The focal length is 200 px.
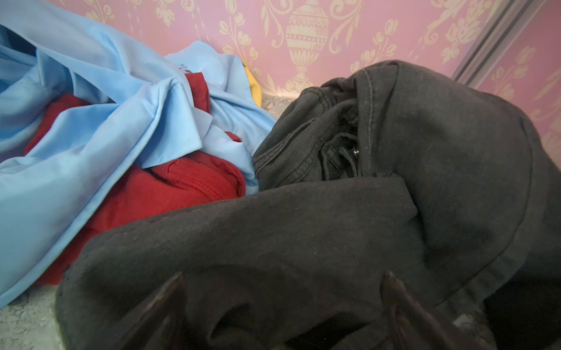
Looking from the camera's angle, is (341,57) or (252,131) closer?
(252,131)

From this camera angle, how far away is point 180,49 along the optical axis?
0.42 metres

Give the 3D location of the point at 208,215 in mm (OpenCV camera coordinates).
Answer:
(-42, 24, 112)

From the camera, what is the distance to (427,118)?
0.467 feet

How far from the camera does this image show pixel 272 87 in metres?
0.46

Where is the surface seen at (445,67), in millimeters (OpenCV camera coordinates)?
(332, -197, 398)

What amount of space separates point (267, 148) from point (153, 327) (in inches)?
5.97

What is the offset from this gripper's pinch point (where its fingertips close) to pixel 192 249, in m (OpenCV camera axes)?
(-0.047, -0.011, 0.011)

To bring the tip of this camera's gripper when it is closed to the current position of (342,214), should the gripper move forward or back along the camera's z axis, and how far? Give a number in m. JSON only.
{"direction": "forward", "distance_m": 0.053}

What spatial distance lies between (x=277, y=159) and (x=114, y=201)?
0.434 ft

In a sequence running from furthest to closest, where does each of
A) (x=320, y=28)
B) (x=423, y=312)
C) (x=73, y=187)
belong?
(x=320, y=28), (x=73, y=187), (x=423, y=312)

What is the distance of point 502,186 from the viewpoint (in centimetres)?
14.3

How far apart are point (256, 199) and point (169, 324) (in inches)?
2.71

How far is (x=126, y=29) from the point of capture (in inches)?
15.80

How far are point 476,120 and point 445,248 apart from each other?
0.358ft

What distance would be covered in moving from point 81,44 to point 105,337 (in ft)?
0.81

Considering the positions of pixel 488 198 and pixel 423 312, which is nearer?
pixel 423 312

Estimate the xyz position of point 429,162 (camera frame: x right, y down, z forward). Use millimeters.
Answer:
(120, -6, 159)

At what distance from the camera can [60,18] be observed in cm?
20.0

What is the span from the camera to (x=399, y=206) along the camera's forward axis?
0.18 metres

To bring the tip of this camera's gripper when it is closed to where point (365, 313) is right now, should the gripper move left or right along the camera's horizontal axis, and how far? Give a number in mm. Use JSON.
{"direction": "right", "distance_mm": 61}

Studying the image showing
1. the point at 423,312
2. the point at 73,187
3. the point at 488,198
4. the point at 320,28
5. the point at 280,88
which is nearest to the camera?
the point at 423,312

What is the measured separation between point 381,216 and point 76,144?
26.9 centimetres

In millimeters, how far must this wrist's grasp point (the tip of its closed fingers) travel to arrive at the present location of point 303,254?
40

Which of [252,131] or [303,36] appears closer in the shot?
[252,131]

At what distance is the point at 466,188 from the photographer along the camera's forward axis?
15.0 centimetres

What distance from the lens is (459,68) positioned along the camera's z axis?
15.51 inches
